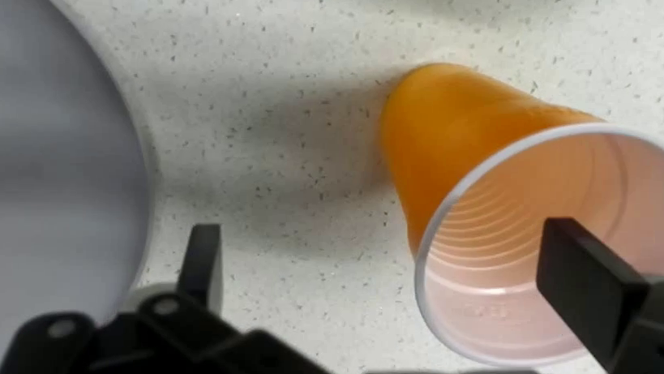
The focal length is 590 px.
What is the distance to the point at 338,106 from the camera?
0.29m

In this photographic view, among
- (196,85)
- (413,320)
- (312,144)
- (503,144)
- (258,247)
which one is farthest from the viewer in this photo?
(413,320)

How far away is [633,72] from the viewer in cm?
30.5

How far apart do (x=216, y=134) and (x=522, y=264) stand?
14.7 centimetres

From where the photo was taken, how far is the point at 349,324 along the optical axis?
0.35 metres

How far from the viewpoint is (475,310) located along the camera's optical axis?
0.764 ft

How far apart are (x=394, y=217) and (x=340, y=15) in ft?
0.37

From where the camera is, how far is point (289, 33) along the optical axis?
26.4 centimetres

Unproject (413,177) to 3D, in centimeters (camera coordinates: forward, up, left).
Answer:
(21.6, 0.4, -2.8)

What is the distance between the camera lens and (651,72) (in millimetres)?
307

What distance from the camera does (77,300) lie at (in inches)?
11.97

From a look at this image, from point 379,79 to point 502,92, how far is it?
7.4 cm

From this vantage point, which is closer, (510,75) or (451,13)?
(451,13)

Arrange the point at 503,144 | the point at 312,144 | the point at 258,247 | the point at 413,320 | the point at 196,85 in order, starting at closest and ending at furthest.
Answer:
the point at 503,144
the point at 196,85
the point at 312,144
the point at 258,247
the point at 413,320

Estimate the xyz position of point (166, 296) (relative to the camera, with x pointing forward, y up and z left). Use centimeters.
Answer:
(11.2, -2.1, 3.2)

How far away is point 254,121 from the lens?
0.924ft

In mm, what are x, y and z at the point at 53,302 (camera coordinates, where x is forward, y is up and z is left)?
(303, -62, 149)

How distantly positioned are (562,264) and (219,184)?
180mm

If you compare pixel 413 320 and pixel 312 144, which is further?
pixel 413 320

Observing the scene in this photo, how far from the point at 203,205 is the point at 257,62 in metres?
0.08

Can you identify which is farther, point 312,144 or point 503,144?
point 312,144

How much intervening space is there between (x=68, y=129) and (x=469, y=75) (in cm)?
18.0

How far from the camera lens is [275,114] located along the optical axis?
0.926 feet
